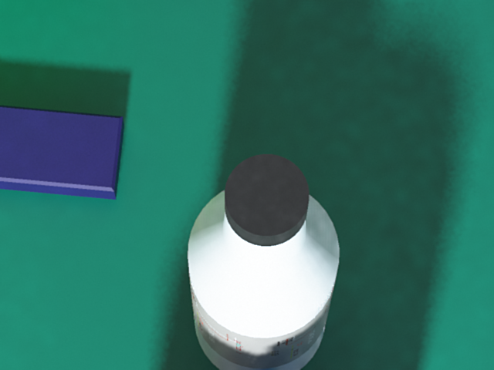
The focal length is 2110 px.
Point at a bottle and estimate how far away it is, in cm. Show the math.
Position in the image: (262, 269)
Edges: (188, 262), (338, 262)
Apparent size = 338 - 188 = 150 px
Physical size ≈ 5.9 cm
Depth = focal length × physical size / apparent size = 2110 × 5.9 / 150 = 83.0 cm
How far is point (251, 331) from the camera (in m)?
0.84
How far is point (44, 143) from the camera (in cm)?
96.9
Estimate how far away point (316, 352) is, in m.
0.96
